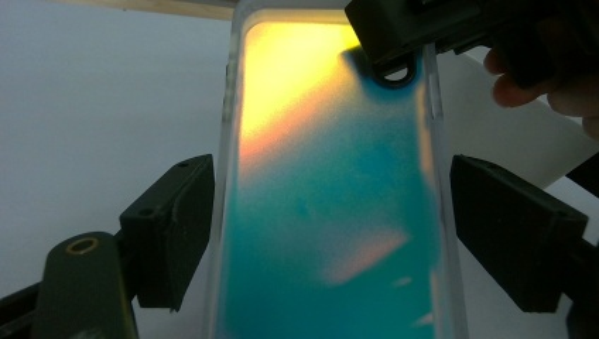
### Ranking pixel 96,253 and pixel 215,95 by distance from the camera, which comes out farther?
pixel 215,95

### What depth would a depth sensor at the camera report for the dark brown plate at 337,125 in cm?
not in frame

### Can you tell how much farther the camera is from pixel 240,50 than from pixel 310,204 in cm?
2.4 cm

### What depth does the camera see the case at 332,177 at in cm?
9.0 cm

